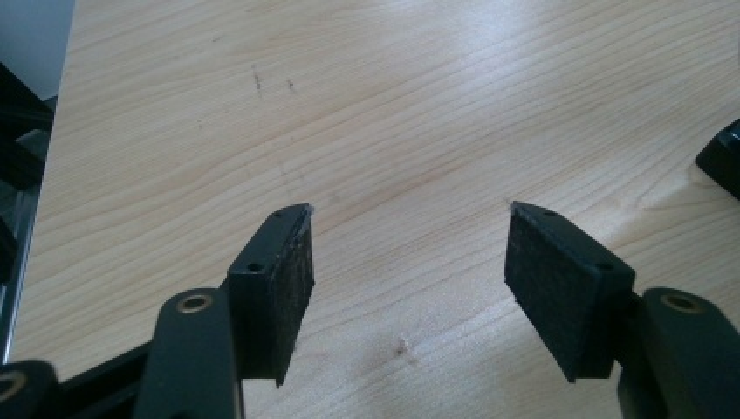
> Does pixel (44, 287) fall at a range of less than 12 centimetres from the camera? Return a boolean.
false
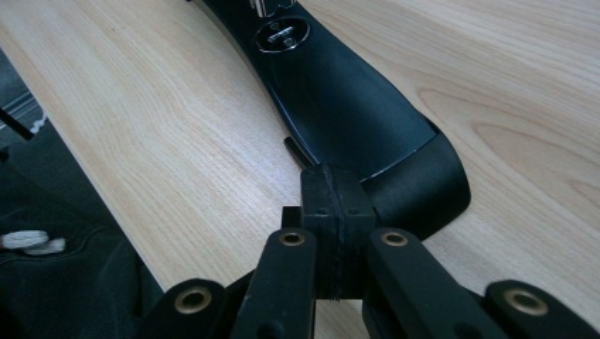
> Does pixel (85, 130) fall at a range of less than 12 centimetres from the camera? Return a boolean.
false
